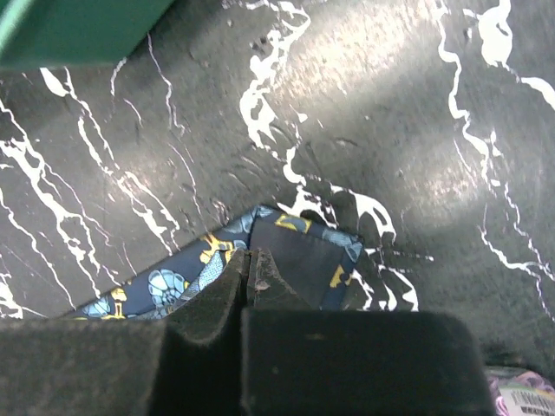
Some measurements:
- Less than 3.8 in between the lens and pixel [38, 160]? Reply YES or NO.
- NO
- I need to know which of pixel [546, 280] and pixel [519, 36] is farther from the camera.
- pixel [546, 280]
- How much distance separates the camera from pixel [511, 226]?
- 6.7 in
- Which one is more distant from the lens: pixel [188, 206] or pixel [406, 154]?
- pixel [188, 206]
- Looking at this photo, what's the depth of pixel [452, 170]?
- 6.7 in
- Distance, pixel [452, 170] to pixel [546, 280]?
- 2.7 in
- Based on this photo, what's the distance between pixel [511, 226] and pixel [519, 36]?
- 3.2 in
